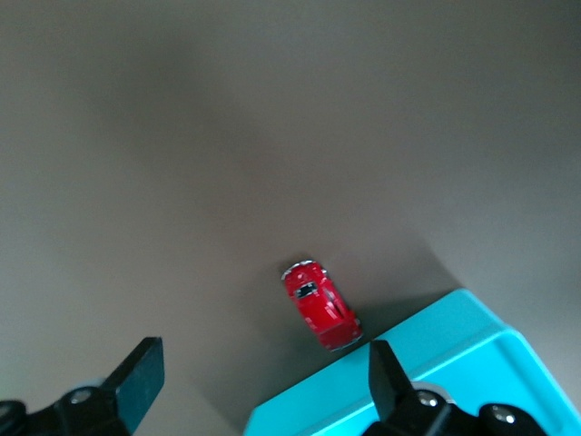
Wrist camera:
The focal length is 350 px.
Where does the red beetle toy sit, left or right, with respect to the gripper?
right
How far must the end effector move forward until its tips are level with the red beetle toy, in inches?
7.8 in
